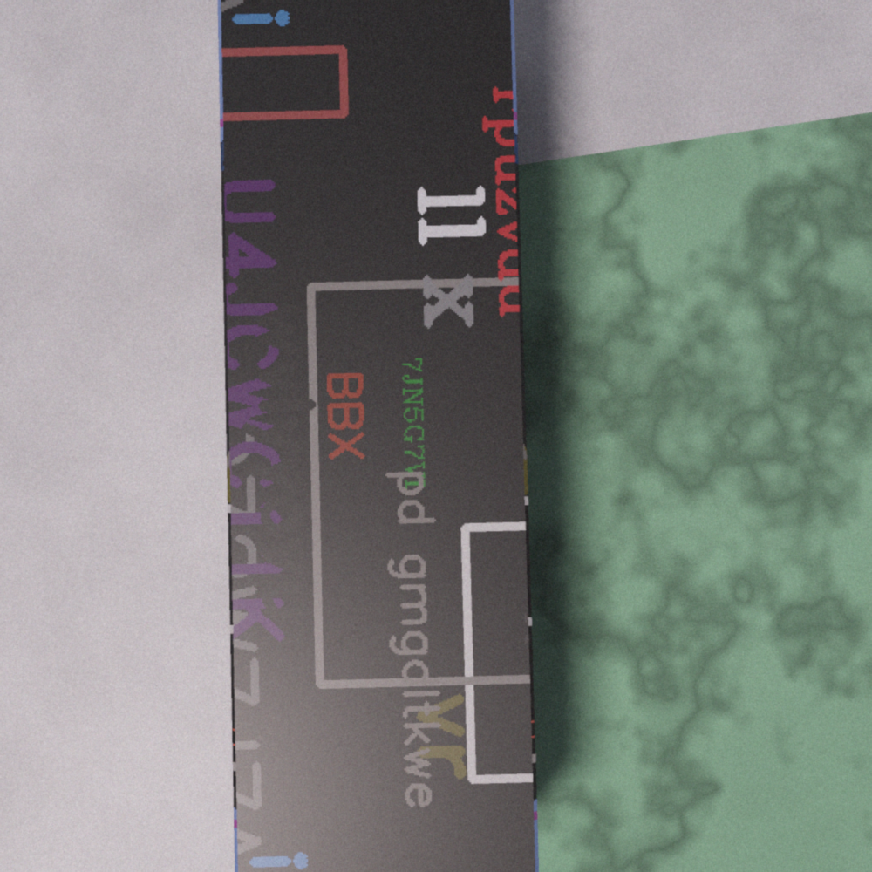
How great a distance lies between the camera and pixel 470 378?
349mm

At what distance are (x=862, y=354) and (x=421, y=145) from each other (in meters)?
0.14

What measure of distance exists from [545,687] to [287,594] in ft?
0.32

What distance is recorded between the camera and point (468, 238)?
350 mm

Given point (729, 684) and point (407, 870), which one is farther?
point (729, 684)

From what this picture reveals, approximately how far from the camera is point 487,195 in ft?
1.15

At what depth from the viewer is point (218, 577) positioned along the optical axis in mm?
418

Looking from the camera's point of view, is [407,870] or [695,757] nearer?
[407,870]

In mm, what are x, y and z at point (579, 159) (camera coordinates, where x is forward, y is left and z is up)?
(424, -38, 73)

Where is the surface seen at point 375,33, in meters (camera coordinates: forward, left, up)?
(0.352, 0.013, 0.088)

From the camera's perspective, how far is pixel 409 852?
344 mm

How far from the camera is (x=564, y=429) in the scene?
420 mm

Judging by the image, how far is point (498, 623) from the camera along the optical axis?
1.135 feet

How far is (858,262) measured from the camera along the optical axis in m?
0.42

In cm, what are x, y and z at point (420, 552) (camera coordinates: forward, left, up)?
(34.7, 0.3, -2.5)

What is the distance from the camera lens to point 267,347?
34.9 cm

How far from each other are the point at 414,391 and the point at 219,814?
0.448 ft

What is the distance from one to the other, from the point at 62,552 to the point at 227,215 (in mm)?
116

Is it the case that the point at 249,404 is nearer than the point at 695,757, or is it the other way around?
the point at 249,404

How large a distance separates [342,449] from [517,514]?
1.59 inches

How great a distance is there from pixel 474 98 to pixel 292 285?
0.187 feet
